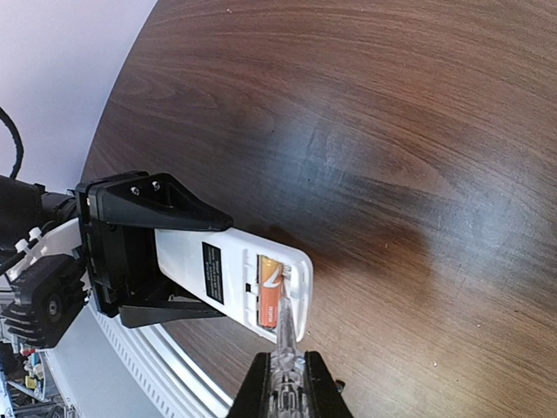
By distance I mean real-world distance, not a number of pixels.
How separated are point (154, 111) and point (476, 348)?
466mm

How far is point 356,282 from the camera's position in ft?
0.712

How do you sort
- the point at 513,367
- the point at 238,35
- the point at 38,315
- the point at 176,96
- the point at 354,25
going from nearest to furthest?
the point at 38,315, the point at 513,367, the point at 354,25, the point at 238,35, the point at 176,96

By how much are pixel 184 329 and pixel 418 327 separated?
0.249m

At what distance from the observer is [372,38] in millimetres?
231

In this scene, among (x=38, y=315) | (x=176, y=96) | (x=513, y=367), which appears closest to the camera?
(x=38, y=315)

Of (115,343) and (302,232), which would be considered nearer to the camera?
(302,232)

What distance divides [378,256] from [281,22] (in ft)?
0.878

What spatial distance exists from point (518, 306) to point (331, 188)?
17.3cm

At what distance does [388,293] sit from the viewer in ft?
0.667

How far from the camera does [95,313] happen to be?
42.9cm

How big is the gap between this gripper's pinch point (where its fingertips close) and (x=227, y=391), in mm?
232

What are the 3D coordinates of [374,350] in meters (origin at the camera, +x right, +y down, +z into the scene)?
(0.071, 0.110, 0.201)

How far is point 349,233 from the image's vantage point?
22.5cm

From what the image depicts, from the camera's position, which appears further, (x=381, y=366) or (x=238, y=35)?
(x=238, y=35)

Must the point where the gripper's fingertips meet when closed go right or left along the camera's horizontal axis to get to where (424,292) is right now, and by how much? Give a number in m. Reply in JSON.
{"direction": "right", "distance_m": 0.100}

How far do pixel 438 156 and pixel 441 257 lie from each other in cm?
7.4

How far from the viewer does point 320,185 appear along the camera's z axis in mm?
243

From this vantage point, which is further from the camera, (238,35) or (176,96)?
(176,96)

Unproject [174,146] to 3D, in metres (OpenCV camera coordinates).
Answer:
(-0.137, -0.076, 0.352)

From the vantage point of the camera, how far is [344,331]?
8.52 inches

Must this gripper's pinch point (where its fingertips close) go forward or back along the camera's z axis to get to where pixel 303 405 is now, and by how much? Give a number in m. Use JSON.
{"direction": "back", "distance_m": 0.022}

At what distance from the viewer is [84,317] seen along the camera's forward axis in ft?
1.493

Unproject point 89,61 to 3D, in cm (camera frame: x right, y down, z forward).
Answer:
(-39.5, -29.7, 46.1)

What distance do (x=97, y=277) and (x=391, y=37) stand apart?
0.306 m

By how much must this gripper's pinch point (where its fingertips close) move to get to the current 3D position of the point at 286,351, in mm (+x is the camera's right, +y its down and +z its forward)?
(0, -5, 1)

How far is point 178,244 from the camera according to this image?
7.23 inches
